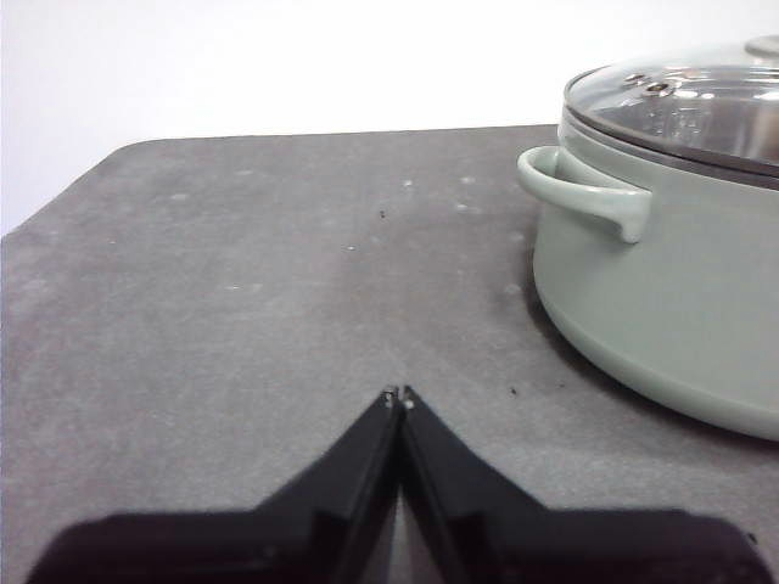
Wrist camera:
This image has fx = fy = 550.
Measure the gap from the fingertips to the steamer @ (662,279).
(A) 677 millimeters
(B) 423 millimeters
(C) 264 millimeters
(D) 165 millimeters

D

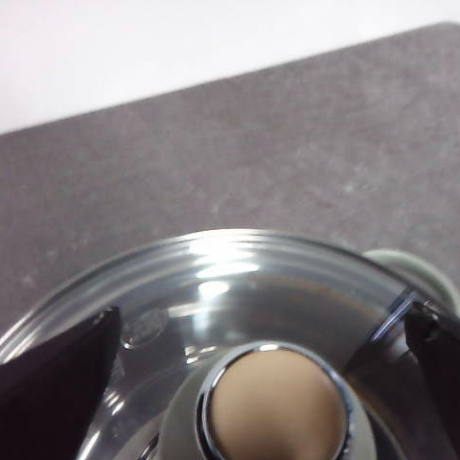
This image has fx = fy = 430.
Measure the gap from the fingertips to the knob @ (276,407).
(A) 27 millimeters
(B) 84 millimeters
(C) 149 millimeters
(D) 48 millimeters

A

